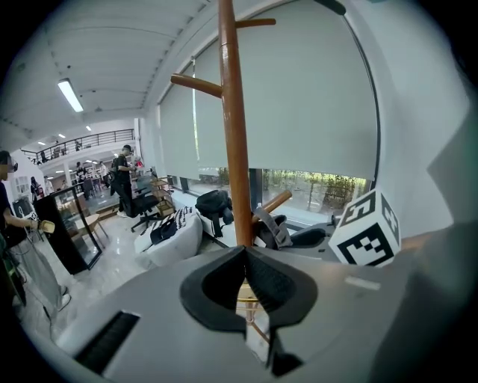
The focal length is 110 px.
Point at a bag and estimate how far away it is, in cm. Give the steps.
Location: (214, 205)
Edges: (207, 193), (227, 224)
Apparent span = sqrt((227 - 207)**2 + (224 - 193)**2) = 37 px
True span ~ 38.1 cm
Distance = focal length * true span / apparent span = 110 * 38.1 / 37 = 113.3 cm
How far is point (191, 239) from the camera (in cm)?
106.1
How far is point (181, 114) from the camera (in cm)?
146.6
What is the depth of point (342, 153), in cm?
50.9
